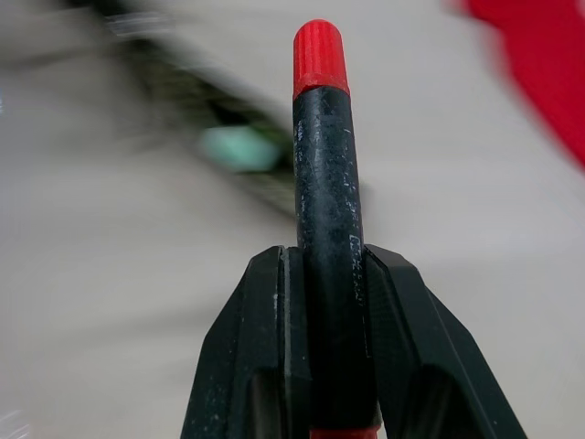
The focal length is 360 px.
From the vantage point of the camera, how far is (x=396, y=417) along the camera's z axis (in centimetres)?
6.4

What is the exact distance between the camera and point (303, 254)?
0.088 meters

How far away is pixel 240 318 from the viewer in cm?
6.5

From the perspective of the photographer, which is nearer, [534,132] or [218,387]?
[218,387]

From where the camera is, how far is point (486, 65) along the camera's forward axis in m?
0.460

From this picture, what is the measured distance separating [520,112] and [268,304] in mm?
481

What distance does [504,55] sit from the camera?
0.469 meters

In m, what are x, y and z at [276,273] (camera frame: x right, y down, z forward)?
(-0.002, 0.011, 0.076)

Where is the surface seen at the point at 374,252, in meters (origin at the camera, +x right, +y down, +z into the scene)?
(0.020, 0.008, 0.085)

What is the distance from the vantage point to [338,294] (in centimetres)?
8.0

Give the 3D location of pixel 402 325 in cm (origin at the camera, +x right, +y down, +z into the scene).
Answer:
(2.0, 1.9, 6.3)

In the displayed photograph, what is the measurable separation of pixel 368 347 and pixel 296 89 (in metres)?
0.076

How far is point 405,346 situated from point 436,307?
0.041 ft

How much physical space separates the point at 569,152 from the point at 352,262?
0.454 meters

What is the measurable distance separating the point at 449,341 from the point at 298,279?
3.1 cm

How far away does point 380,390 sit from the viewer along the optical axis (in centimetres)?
7.0

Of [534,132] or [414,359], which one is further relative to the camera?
[534,132]

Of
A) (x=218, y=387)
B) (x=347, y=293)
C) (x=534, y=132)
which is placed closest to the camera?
(x=218, y=387)

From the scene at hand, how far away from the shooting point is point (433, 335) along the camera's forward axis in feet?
0.199

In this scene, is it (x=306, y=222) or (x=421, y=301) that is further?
(x=306, y=222)

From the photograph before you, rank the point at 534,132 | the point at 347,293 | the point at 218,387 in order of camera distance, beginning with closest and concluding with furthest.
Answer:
the point at 218,387
the point at 347,293
the point at 534,132

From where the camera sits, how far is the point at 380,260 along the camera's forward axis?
8.0cm

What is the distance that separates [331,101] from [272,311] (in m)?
0.065
